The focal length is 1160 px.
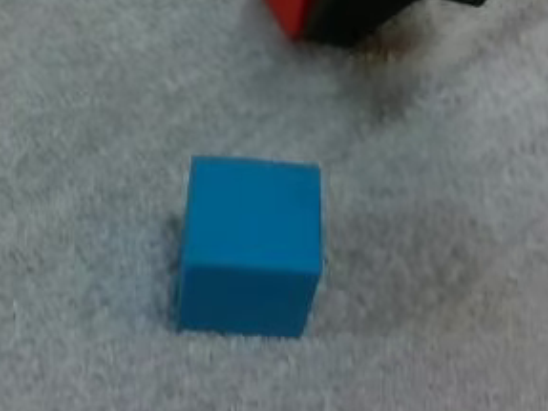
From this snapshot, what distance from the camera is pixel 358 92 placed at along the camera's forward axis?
0.404m

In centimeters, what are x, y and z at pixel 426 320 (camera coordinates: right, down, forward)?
(4.6, 3.5, 35.2)

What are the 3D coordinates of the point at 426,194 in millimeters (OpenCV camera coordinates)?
(50, -4, 381)

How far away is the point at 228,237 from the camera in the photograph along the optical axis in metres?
0.319

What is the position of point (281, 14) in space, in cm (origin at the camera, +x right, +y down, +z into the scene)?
(0.3, -6.7, 40.6)

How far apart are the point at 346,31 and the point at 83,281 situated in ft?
0.408

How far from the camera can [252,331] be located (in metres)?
0.340

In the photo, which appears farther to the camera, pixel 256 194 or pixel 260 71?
pixel 260 71

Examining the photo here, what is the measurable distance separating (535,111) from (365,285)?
9.9 centimetres

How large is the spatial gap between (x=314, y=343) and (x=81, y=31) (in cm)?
14.2

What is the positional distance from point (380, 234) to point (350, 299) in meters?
0.027

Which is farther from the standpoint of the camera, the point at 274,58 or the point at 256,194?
the point at 274,58

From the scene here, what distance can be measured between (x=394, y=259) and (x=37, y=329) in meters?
0.112

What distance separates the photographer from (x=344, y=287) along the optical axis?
0.356m

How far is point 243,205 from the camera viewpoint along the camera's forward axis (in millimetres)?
325

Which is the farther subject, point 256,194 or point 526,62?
point 526,62

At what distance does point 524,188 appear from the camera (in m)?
0.387

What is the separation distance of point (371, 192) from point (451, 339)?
2.25 inches

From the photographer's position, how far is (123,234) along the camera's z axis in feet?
1.172

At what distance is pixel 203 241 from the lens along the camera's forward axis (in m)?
0.317

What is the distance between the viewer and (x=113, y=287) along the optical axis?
34.6cm
